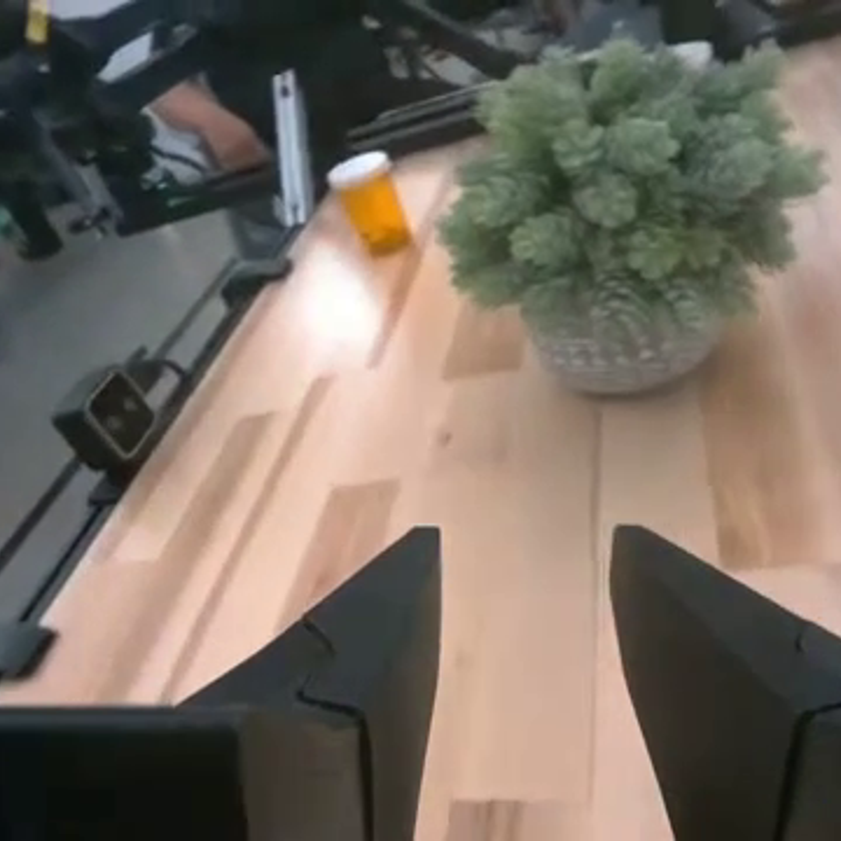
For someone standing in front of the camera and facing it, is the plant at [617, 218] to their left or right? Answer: Left.
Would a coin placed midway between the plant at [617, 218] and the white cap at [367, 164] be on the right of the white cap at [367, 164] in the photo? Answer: Yes.
